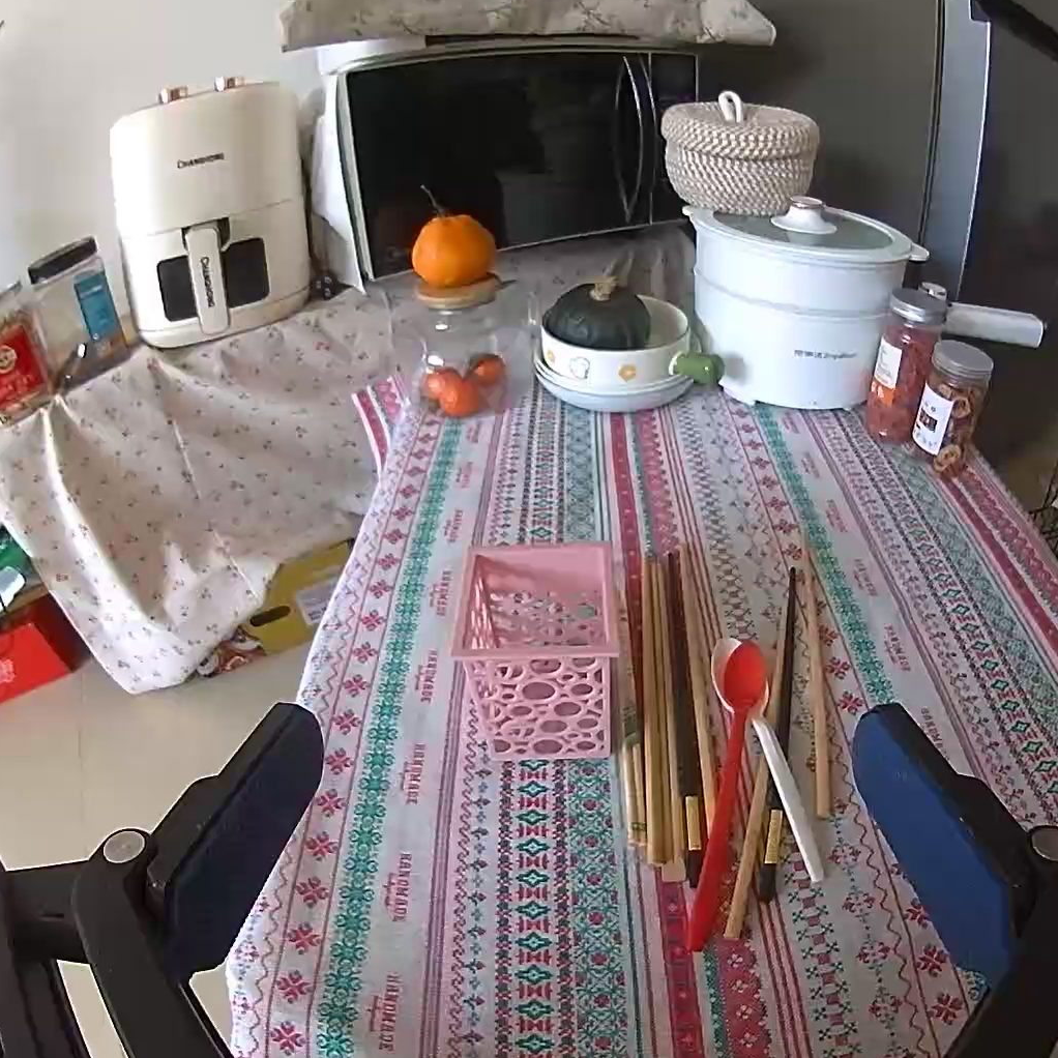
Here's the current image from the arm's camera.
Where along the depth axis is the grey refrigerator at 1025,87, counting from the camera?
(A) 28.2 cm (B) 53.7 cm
B
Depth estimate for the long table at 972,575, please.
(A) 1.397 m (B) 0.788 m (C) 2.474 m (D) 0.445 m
D
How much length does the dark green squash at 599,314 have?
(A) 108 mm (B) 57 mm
A
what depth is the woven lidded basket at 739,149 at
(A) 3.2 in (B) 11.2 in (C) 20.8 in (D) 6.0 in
C
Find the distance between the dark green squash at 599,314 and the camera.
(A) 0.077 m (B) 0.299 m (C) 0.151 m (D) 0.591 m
D
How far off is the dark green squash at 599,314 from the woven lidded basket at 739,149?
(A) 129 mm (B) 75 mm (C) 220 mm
C
